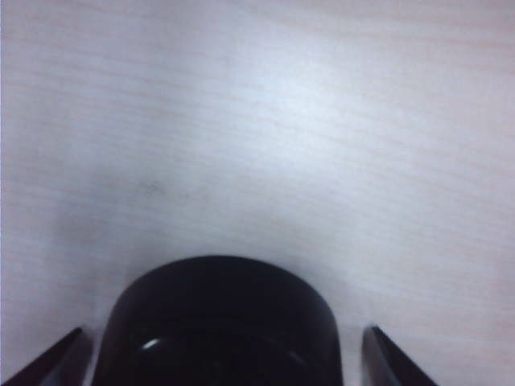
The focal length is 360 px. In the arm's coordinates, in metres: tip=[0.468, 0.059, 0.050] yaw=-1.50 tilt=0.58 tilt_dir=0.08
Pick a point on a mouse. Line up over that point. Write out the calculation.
Mouse: pixel (216, 322)
Where the gripper would land: (227, 334)
Error right in the picture ~ 0.000 m
Error up in the picture ~ 0.010 m
Picture right, in the arm's axes = (cos(yaw), sin(yaw)) = (cos(-1.50), sin(-1.50)) = (0.071, -0.997)
Picture up, in the arm's axes = (-sin(yaw), cos(yaw)) = (0.997, 0.071)
Move = error right * picture right + error up * picture up = 0.000 * (0.071, -0.997) + 0.010 * (0.997, 0.071) = (0.010, 0.001) m
Goal = tip + move = (0.468, 0.059) + (0.010, 0.001) = (0.478, 0.060) m
Distance to move = sqrt(0.010**2 + 0.001**2) = 0.010 m
Lined up to begin with (within 0.02 m)? 0.010 < 0.02, so yes
